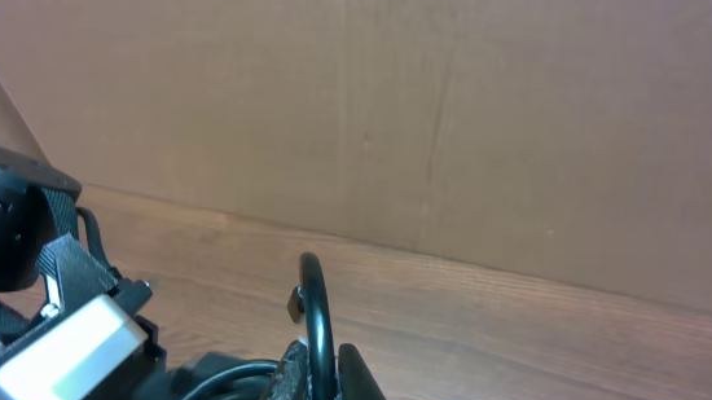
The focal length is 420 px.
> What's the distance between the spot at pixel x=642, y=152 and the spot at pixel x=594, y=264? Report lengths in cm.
21.6 cm.
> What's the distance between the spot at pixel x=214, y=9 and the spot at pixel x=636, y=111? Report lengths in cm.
53.4 cm.
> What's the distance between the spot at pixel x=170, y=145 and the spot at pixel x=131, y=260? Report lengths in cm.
22.6 cm.
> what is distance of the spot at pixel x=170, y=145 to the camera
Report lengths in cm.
74.9 cm.
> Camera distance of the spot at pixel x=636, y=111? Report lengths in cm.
49.9 cm.
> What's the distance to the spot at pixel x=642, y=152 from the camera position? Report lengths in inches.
20.9 in.
